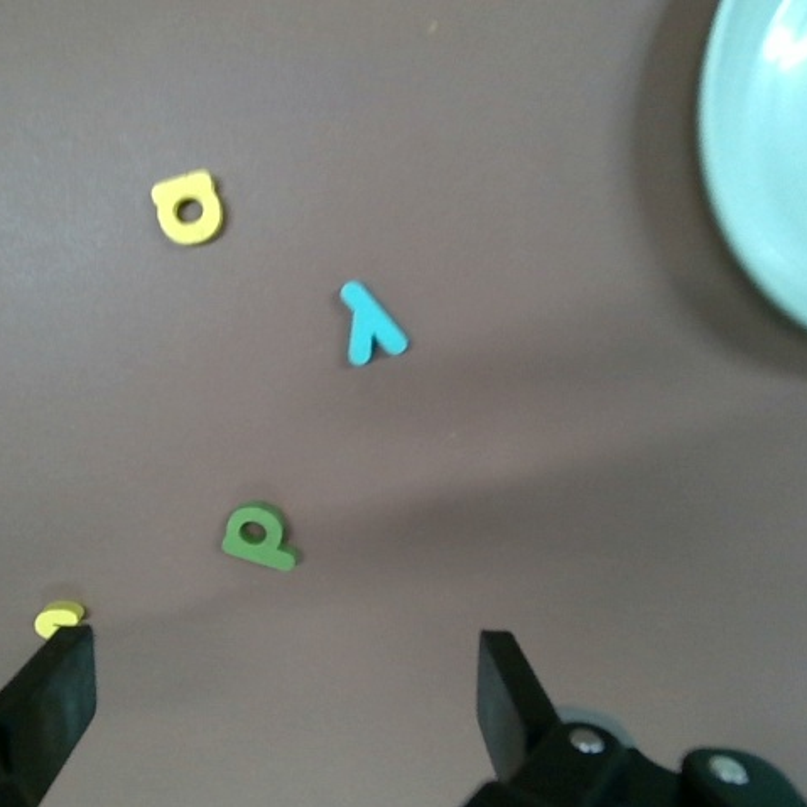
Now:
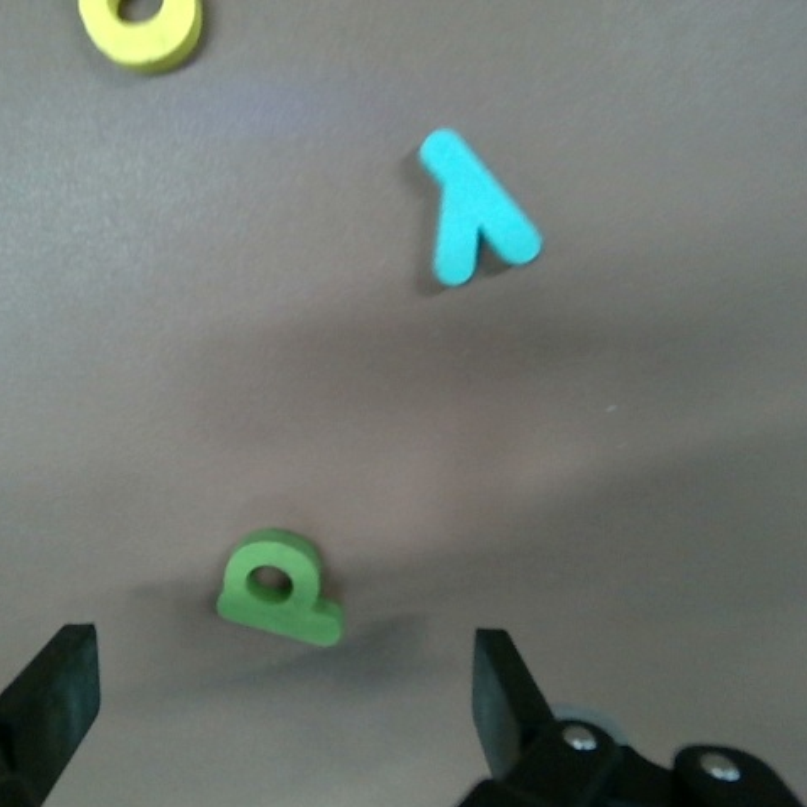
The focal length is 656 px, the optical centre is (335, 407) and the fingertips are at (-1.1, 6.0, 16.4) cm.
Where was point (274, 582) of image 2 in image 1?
[255, 531]
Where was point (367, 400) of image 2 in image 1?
[310, 428]
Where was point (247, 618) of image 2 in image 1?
[239, 553]
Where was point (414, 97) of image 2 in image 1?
[338, 261]
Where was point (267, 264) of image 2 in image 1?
[254, 350]
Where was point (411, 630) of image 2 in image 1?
[338, 563]
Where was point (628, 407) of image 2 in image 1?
[465, 434]
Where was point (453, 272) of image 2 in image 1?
[358, 358]
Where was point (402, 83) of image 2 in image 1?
[331, 254]
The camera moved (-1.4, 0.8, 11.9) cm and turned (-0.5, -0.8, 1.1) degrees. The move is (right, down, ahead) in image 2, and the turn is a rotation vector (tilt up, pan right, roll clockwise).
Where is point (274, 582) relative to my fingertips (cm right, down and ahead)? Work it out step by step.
Match in image 1: (255, 531)
Lens distortion: small
With the camera's turn undone = (255, 531) rotated by (0.5, 0.8, -1.1) degrees = (267, 526)
Disparity in y = 526 - 582 = -56 px
Pixels from centre = 526 - 407 = 119 px
Depth = (focal length · move down - pixels from centre · move ahead) / disparity = (656 · 0.8 - 119 · 11.9) / (-56) = (524.8 - 1416.1) / (-56) = -891.3 / (-56) = 15.9 cm
Right of the camera = (x - centre x) · depth / focal length = (274 - 335) · 15.9 / 656 = -1.5 cm
Down from the camera = (y - centre y) · depth / focal length = (582 - 407) · 15.9 / 656 = 4.2 cm
From the fingertips = (right, down, depth) - fingertips = (-1.5, 4.2, 15.9) - (-1.1, 6.0, 16.4) = (-0.4, -1.8, -0.5) cm
Between the fingers? maybe
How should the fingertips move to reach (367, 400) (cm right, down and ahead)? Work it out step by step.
Match in image 1: (310, 428)
Lens distortion: small
With the camera's turn undone = (310, 428) rotated by (0.5, 0.8, -1.1) degrees = (320, 423)
Disparity in x = 320 - 367 = -47 px
Pixels from centre = 320 - 335 = -15 px
Depth = (focal length · move right - pixels from centre · move ahead) / disparity = (656 · (-1.4) - (-15) · 11.9) / (-47) = (-918.4 - (-178.5)) / (-47) = -739.9 / (-47) = 15.7 cm
Right of the camera = (x - centre x) · depth / focal length = (367 - 335) · 15.7 / 656 = 0.8 cm
Down from the camera = (y - centre y) · depth / focal length = (400 - 407) · 15.7 / 656 = -0.2 cm
From the fingertips = (right, down, depth) - fingertips = (0.8, -0.2, 15.7) - (-1.1, 6.0, 16.4) = (1.9, -6.2, -0.7) cm
Between the fingers? no
